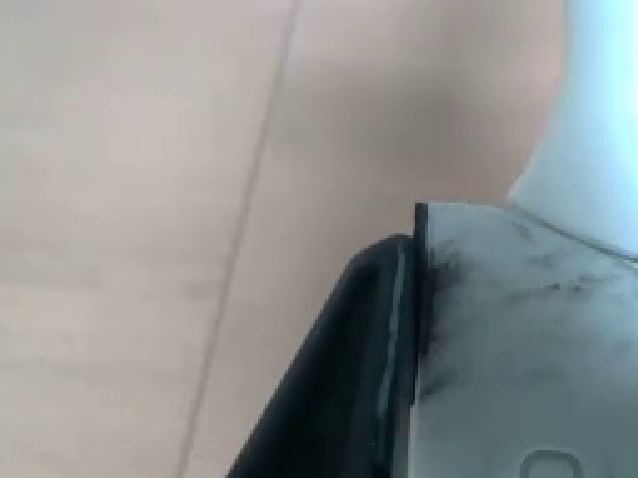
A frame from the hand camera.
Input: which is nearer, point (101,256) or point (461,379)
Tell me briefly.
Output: It looks like point (461,379) is nearer.
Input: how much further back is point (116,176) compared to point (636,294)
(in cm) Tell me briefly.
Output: Approximately 26.2 centimeters.
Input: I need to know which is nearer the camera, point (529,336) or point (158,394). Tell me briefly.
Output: Point (529,336), by the look of it.
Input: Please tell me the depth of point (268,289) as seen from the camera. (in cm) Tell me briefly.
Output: It's roughly 34.1 centimeters from the lens.
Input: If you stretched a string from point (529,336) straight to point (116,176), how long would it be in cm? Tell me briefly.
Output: Around 28.7 centimeters.
